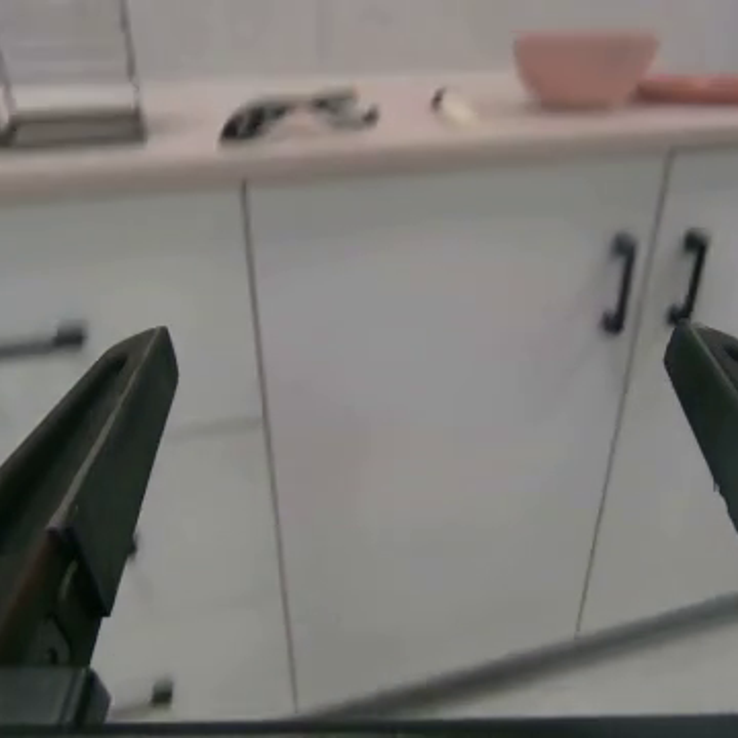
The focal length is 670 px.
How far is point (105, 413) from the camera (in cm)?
10.1
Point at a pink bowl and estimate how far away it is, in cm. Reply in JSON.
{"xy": [585, 68], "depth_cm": 66.6}
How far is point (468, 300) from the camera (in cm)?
64.6
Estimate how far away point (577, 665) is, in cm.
102.6
